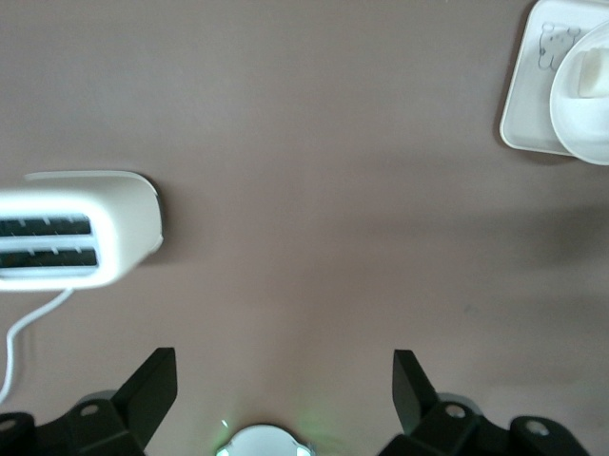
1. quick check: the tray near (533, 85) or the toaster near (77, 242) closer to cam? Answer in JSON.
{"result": "toaster"}
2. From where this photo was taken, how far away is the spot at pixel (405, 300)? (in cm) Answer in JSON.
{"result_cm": 66.8}
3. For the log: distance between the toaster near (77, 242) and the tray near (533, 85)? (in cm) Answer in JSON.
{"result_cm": 69.3}
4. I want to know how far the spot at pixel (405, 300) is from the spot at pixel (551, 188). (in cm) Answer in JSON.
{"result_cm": 31.2}
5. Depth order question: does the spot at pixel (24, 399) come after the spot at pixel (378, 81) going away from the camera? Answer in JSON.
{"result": true}
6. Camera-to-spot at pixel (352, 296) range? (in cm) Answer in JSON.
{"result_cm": 66.2}
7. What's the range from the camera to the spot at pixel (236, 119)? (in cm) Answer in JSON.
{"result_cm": 57.1}
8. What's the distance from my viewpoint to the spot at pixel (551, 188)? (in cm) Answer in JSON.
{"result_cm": 62.0}
